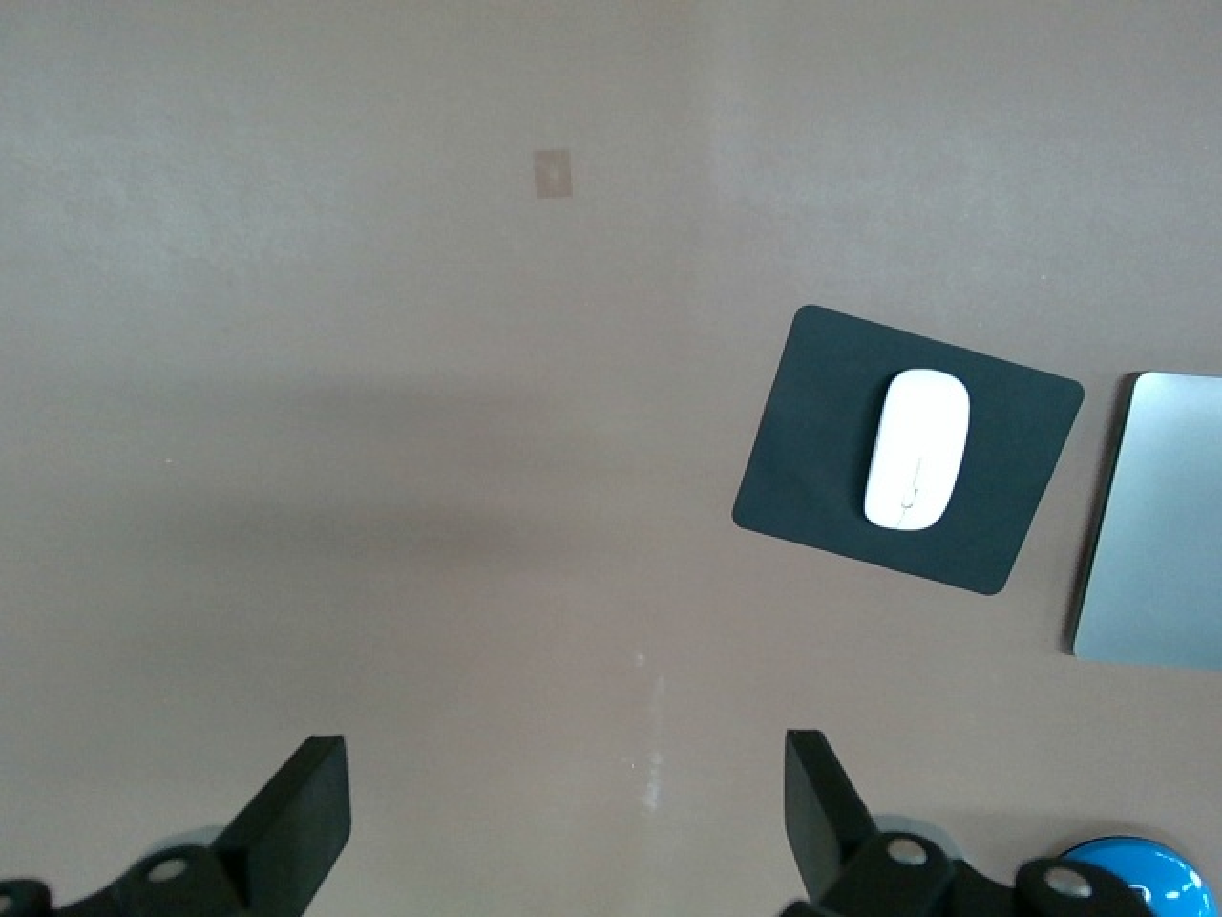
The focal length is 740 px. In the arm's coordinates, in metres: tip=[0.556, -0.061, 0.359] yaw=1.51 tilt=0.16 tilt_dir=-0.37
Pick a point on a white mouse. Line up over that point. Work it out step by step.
White mouse: pixel (927, 409)
Spot straight below the gripper: (627, 429)
Error right in the image ~ 0.200 m
Error up in the image ~ 0.014 m
Image right, in the arm's axes = (cos(yaw), sin(yaw)) = (cos(1.51), sin(1.51)) = (0.061, 0.998)
Image up, in the arm's axes = (-sin(yaw), cos(yaw)) = (-0.998, 0.061)
Move = error right * image right + error up * image up = 0.200 * (0.061, 0.998) + 0.014 * (-0.998, 0.061) = (-0.002, 0.200) m
Target = tip + move = (0.556, -0.061) + (-0.002, 0.200) = (0.554, 0.139) m
Length of the move = sqrt((-0.002)**2 + 0.200**2) = 0.200 m
Already lined up (within 0.02 m)? 0.200 >= 0.02, so no
